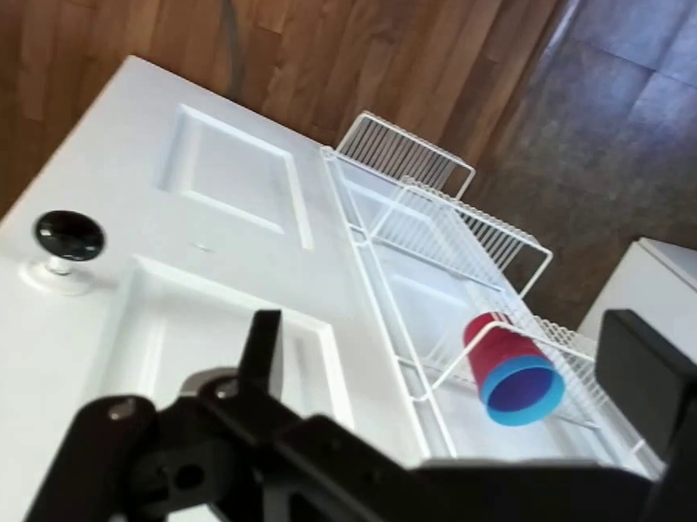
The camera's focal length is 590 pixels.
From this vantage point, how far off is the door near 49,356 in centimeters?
43.7
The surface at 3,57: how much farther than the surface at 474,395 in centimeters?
45.2
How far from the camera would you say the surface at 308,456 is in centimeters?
8.9
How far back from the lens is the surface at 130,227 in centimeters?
65.1
